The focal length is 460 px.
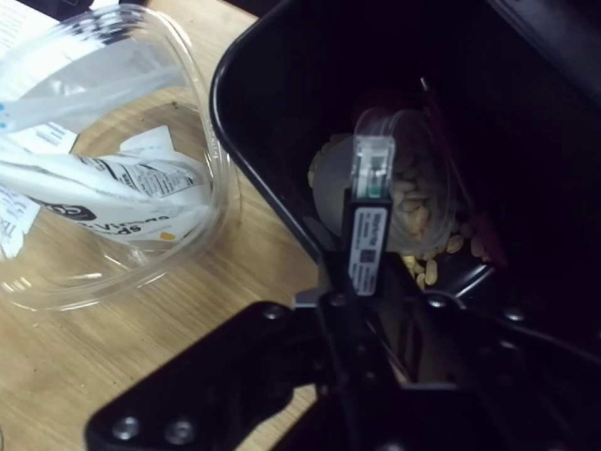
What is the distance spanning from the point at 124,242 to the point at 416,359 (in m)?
0.24

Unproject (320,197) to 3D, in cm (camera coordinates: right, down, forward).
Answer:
(1.3, -1.9, 31.6)

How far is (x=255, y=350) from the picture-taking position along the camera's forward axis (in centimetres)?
10.4

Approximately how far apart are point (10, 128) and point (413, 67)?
0.23m

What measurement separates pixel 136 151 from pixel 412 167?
0.767 ft

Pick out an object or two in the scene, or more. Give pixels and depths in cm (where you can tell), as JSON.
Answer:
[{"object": "clear tub", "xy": [68, 288]}, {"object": "snack bag", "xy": [136, 209], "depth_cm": 24.5}]

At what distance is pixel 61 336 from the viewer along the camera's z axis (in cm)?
38.3

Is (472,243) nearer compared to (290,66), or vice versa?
(290,66)

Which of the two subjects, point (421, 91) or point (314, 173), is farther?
point (314, 173)

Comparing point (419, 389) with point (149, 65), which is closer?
point (419, 389)

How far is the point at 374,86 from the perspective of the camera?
30.9 centimetres

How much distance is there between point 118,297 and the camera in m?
0.38

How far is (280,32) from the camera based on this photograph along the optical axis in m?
0.22

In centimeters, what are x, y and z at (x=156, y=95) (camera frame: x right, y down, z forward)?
(-12.3, -11.1, 38.9)

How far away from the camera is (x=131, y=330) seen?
373mm

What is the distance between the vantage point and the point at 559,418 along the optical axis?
79mm

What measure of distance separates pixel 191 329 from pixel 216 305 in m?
0.03

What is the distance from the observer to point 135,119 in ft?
1.29
